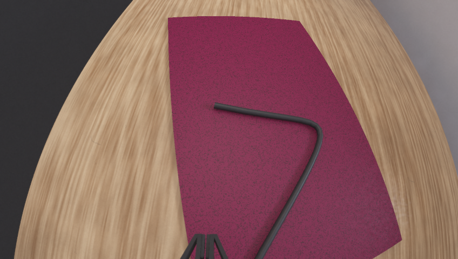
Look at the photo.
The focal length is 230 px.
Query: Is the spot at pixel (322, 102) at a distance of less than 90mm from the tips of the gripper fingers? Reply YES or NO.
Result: NO
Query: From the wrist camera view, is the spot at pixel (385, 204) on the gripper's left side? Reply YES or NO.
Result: NO
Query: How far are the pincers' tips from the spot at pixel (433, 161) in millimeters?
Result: 369
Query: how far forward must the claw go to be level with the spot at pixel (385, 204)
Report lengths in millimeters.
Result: 64
